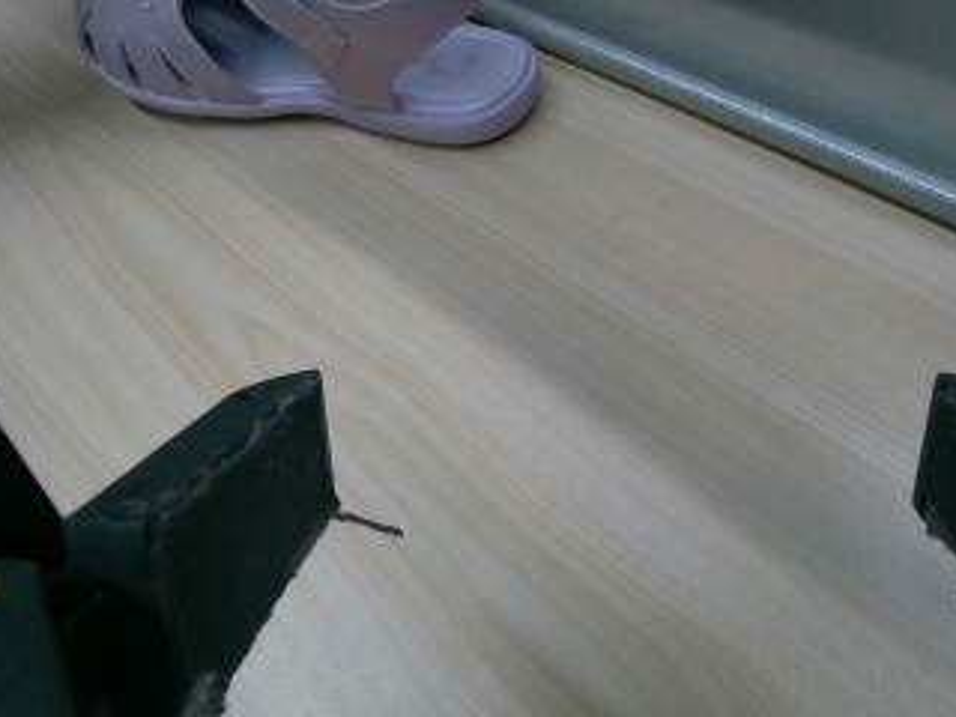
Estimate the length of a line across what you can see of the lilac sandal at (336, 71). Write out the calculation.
Physical size ≈ 16.0 cm
Edge pixels: (100, 71), (536, 71)
Size in the image = 536 - 100 = 436 px
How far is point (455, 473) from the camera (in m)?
0.16
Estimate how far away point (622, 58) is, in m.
0.23
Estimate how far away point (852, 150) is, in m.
0.19
